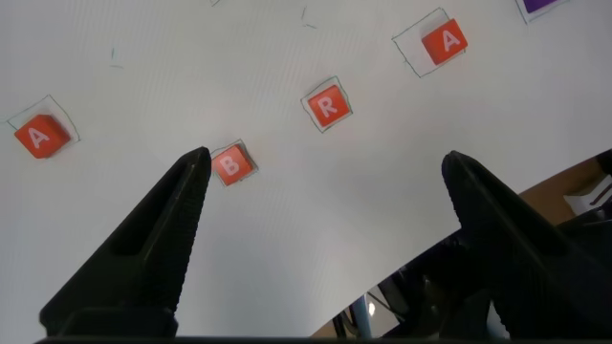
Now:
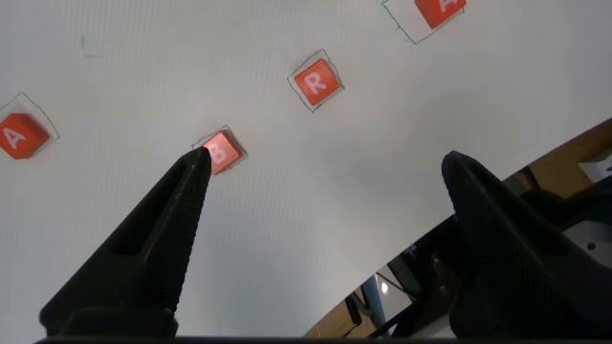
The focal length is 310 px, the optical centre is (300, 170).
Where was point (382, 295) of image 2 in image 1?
[369, 315]
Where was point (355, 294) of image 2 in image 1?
[344, 312]
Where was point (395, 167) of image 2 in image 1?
[395, 189]
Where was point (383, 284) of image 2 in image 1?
[371, 304]
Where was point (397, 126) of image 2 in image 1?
[399, 151]
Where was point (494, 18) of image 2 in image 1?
[492, 60]
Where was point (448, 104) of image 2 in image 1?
[447, 134]
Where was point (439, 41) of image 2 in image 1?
[442, 76]
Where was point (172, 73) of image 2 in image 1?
[194, 87]
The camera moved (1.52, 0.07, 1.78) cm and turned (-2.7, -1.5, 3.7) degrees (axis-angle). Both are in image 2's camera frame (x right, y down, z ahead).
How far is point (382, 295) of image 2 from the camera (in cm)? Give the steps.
In image 1: (369, 315)
Lens distortion: small
Corrected for the turn = (369, 315) rotated by (2.7, 1.5, -3.7) degrees = (385, 294)
Shift in x = 385 − 382 = 3 px, too small to triangulate
Estimated depth ≈ 82.8 cm
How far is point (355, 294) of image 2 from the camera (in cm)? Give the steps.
In image 1: (344, 312)
Lens distortion: small
Corrected for the turn = (344, 312) rotated by (2.7, 1.5, -3.7) degrees = (360, 292)
Shift in x = 360 − 355 = 5 px, too small to triangulate
Estimated depth ≈ 92.0 cm
